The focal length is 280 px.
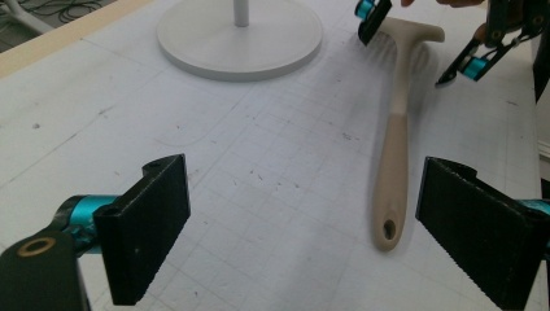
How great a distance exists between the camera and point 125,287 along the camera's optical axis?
66 mm

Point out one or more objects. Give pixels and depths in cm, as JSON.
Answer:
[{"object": "beige slotted spoon", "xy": [396, 161], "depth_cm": 22.6}]

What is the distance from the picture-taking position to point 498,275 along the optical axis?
2.59 inches

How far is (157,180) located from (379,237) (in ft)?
0.546

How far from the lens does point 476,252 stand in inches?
2.86

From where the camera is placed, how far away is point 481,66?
212 mm

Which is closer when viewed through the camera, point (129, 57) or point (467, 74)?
point (467, 74)

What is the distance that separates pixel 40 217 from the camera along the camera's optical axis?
205 millimetres

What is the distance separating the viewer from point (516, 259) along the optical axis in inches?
2.41

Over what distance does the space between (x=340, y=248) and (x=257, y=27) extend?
28.6cm

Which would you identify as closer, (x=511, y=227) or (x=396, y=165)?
(x=511, y=227)

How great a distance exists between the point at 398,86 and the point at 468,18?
0.917ft

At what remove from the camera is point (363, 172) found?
0.239m

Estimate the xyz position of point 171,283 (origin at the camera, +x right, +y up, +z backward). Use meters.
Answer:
(-0.067, -0.082, -0.181)

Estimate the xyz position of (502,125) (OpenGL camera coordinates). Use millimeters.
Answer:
(231, 31, -283)

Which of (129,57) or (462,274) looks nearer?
(462,274)

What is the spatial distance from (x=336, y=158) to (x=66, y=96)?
0.275m

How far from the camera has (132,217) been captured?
68mm
